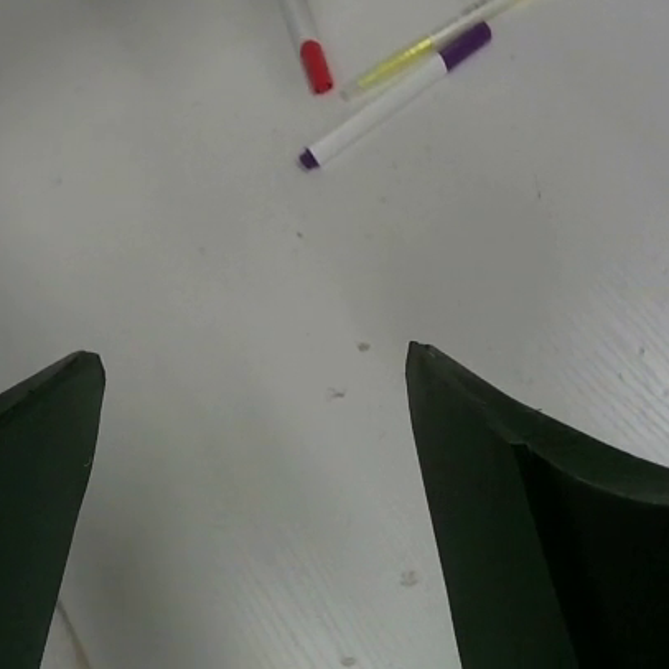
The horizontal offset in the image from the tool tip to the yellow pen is thirteen centimetres to the right.
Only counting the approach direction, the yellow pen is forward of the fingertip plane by twenty-six centimetres.
